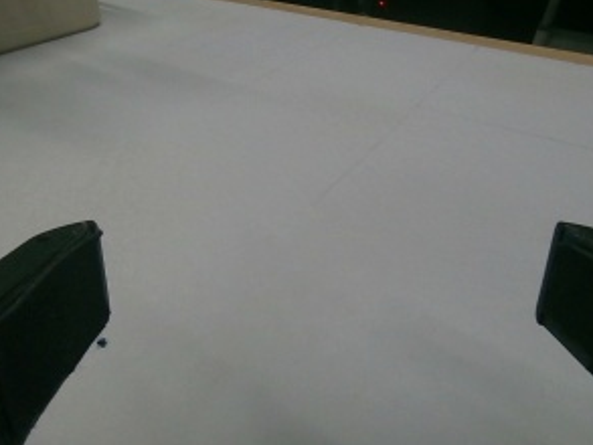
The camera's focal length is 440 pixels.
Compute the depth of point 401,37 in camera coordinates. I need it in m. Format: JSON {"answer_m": 0.423}
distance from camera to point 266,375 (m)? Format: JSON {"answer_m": 0.146}
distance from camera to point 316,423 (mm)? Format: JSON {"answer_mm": 134}
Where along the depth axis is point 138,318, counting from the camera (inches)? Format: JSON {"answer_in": 6.4}
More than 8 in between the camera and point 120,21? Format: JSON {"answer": true}
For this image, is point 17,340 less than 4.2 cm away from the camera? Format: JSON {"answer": false}
